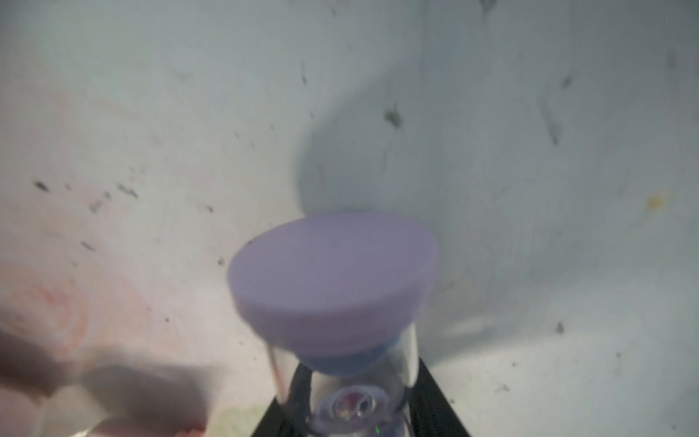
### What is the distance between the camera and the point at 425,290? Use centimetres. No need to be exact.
8 centimetres.

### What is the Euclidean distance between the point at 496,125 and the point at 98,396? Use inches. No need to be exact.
7 inches.

